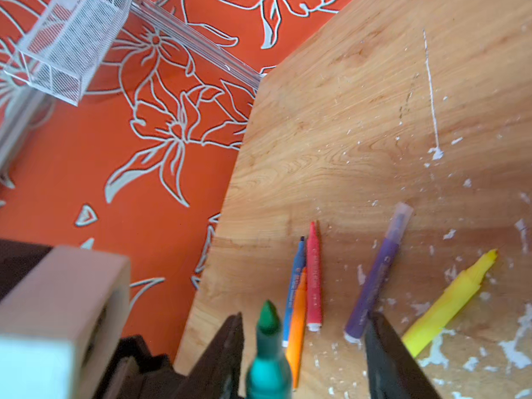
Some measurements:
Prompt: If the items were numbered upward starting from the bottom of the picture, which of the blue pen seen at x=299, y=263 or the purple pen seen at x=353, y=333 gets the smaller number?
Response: the purple pen

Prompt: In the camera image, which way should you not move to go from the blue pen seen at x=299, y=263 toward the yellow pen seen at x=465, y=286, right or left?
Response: left

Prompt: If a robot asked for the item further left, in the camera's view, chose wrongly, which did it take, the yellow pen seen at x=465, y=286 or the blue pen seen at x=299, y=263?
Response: the yellow pen

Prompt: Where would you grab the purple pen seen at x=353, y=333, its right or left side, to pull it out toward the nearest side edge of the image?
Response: right

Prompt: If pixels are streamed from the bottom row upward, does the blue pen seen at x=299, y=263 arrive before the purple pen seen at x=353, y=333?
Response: no

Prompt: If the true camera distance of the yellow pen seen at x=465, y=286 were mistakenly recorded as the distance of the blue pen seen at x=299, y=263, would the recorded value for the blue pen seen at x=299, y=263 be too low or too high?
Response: too low

